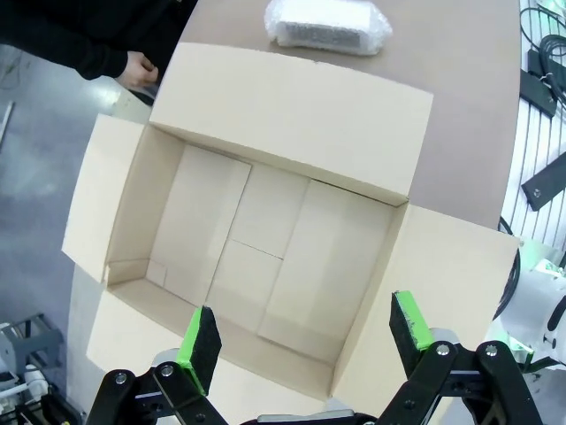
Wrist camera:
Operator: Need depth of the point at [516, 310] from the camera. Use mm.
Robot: Maybe 449 mm.
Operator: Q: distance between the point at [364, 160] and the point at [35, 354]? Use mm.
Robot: My estimate is 2537 mm.
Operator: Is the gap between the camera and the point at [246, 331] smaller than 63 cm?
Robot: yes
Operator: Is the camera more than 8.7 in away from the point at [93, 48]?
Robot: yes
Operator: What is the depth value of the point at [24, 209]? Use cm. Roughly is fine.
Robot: That's 184 cm.
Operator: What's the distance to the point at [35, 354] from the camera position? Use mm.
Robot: Roughly 1664 mm.
